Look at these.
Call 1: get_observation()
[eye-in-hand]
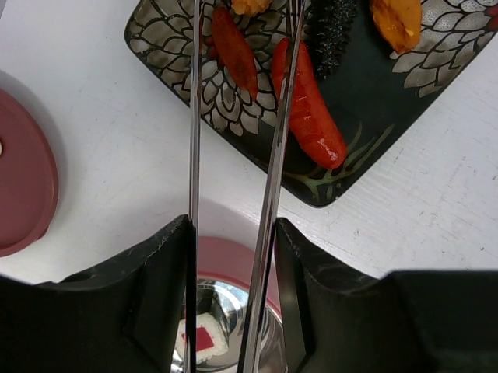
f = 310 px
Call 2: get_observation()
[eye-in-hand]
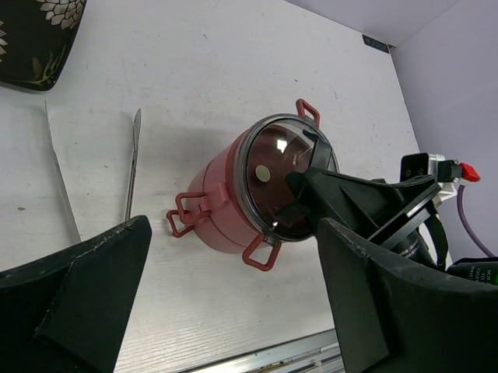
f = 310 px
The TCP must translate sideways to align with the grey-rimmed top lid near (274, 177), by 4.0 cm to the right.
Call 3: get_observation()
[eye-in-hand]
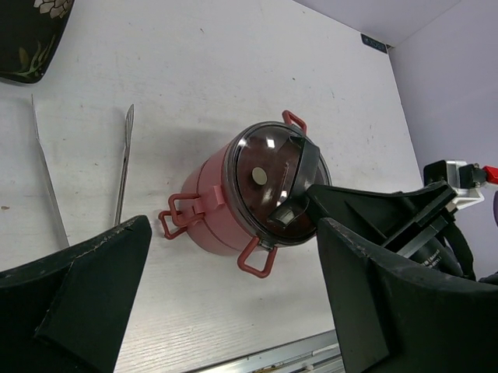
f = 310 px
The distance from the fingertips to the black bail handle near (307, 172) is 17.9 cm.
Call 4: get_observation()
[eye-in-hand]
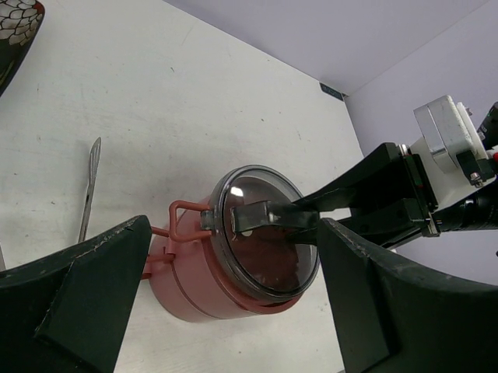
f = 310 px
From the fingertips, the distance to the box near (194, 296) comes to 18.8 cm.
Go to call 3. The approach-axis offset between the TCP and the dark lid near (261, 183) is 13.7 cm.
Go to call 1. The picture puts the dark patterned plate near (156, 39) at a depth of 20.7 cm.
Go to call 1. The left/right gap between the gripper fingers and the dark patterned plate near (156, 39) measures 5.5 cm to the left.
